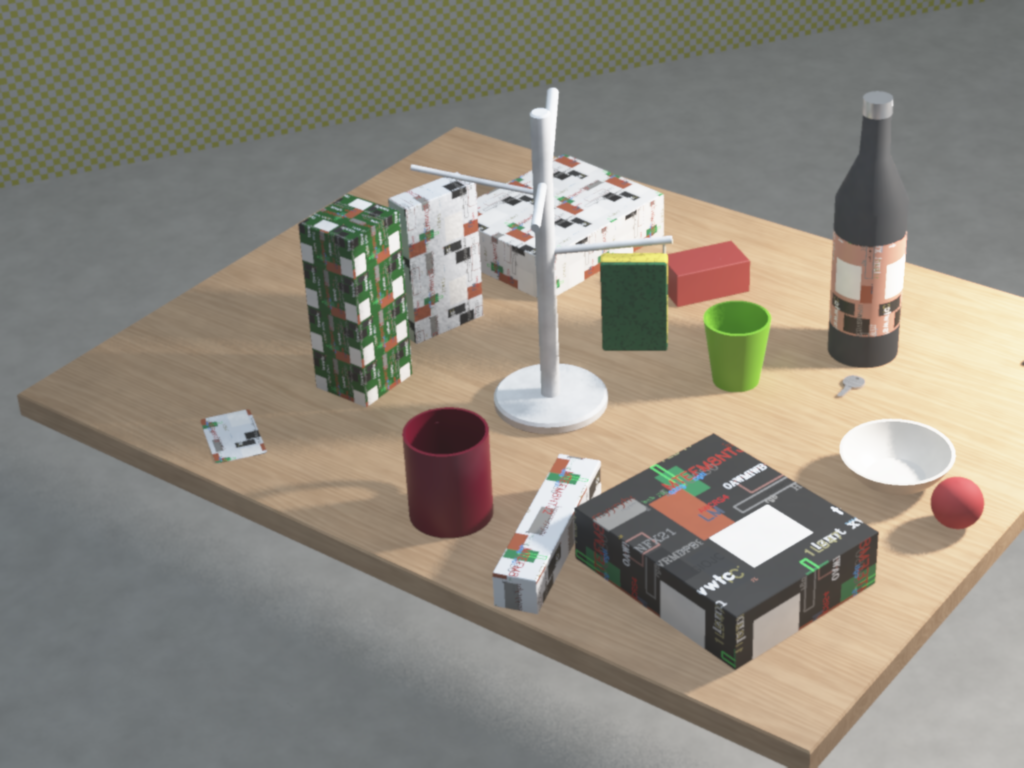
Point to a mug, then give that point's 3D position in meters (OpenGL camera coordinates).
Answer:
(448,472), at (-0.060, -0.084, -1.940)

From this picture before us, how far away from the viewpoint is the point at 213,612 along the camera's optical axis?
3.202m

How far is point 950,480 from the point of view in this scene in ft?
6.386

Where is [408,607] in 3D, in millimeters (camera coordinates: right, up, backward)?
(-161, -348, -3193)

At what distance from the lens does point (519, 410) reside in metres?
2.139

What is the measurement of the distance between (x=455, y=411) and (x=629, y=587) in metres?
0.253

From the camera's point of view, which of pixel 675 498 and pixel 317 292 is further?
pixel 317 292

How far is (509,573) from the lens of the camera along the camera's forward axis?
1.871 m

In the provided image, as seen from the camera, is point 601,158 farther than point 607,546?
Yes

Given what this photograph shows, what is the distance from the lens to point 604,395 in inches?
84.89

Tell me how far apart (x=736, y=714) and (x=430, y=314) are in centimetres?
69.0

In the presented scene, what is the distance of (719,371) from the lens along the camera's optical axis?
2.166m

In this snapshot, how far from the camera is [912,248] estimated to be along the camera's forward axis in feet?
13.319

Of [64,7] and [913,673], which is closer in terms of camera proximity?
[913,673]

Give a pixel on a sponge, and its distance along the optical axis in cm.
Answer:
(634, 301), 206.8 cm

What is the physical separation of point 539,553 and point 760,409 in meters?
0.369

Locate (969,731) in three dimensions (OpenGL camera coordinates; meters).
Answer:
(0.649, -0.493, -2.910)

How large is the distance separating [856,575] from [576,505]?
10.73 inches

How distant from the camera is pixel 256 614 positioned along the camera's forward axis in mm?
3194
